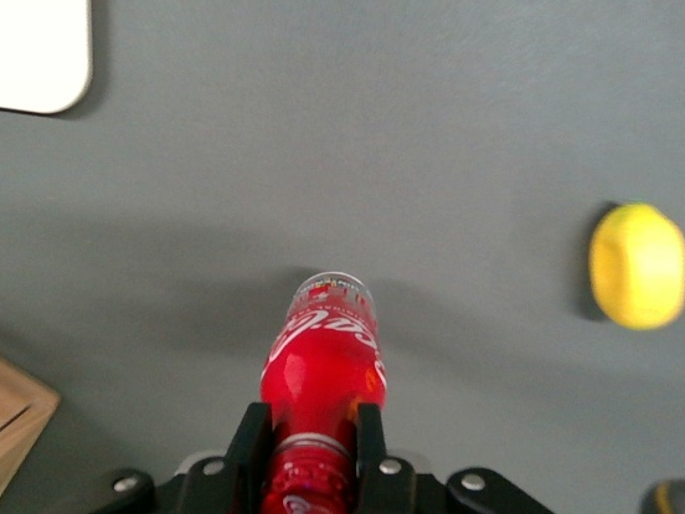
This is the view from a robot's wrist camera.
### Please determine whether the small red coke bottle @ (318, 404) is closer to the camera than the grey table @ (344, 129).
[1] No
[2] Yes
[2] Yes

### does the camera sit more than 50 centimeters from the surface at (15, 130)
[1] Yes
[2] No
[2] No

